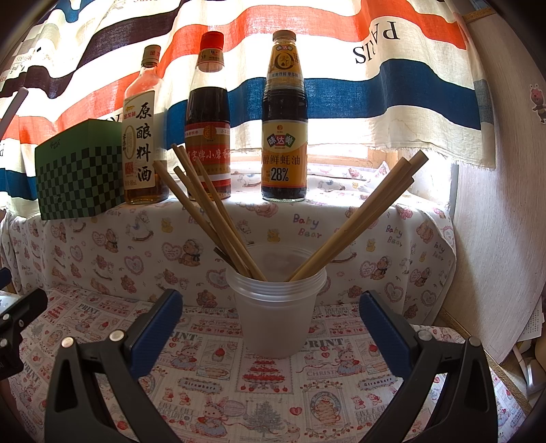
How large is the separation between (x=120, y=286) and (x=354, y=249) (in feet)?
1.15

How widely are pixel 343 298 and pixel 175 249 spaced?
24.1 centimetres

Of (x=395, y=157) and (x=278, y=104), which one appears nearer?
(x=278, y=104)

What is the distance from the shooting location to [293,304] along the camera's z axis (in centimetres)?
16.4

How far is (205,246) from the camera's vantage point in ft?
0.81

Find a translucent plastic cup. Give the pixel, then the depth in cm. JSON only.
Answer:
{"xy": [276, 314], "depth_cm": 16.8}

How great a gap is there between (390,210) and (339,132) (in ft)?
0.45

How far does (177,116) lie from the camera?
24.5cm

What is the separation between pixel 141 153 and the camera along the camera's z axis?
0.23 metres

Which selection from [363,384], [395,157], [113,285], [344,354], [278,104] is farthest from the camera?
[395,157]

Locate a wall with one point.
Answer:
[505, 204]

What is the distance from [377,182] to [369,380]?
30.3cm

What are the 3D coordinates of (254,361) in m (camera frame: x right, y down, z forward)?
(-0.018, 0.138, 0.188)

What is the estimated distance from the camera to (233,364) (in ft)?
0.59

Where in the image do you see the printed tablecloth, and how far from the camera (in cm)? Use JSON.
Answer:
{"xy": [273, 392], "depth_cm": 14.9}

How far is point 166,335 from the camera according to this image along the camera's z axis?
79 mm

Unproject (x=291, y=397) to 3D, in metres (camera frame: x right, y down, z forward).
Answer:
(0.018, 0.151, 0.144)

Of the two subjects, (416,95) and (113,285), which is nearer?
(416,95)

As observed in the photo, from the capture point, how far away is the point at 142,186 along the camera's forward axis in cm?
24.4

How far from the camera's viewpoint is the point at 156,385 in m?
0.14
